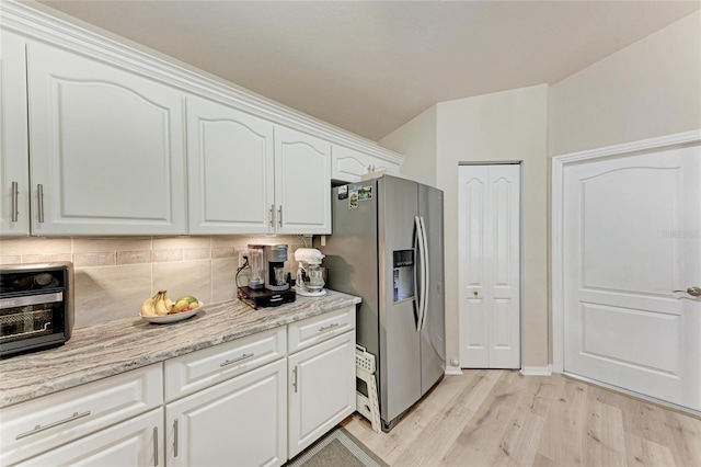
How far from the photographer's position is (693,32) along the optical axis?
5.91 ft

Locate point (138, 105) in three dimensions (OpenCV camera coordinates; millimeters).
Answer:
(-1051, -633, 1250)

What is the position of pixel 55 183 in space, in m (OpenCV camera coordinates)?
(-1.23, -0.21, 1.05)

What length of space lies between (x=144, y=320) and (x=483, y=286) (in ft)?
9.10

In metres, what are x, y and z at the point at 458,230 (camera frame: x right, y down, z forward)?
(1.09, -0.03, 2.54)

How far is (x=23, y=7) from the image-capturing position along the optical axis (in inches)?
37.5

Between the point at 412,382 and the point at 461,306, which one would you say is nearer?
the point at 412,382

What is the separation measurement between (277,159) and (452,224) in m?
1.76

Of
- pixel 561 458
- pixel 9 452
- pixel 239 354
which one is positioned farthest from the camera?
pixel 561 458

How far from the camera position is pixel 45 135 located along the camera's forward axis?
3.39ft

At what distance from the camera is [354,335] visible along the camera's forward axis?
189cm

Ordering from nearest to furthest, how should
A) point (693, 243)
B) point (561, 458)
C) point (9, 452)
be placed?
point (9, 452) < point (561, 458) < point (693, 243)

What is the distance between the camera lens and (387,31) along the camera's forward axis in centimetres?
165

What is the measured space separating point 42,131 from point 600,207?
3.70 m

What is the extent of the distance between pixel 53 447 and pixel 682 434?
343 centimetres

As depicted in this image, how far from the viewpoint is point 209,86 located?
146 cm

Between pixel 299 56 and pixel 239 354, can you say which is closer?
pixel 239 354

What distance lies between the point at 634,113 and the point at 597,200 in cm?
71

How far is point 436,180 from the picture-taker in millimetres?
2553

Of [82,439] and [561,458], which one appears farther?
[561,458]

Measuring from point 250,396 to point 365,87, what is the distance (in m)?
2.41

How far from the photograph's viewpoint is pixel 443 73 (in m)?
2.12

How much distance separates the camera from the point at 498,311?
8.39 ft
